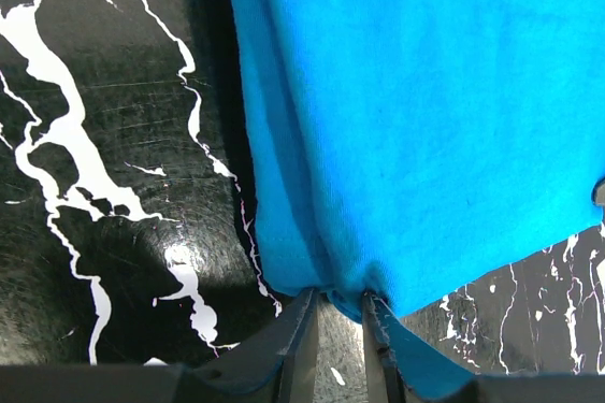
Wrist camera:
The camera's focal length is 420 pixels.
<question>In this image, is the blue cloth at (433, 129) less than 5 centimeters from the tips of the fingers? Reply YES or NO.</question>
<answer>NO</answer>
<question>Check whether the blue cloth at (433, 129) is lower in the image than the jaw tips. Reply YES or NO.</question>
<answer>NO</answer>
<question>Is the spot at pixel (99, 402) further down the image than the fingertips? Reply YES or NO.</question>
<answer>YES</answer>
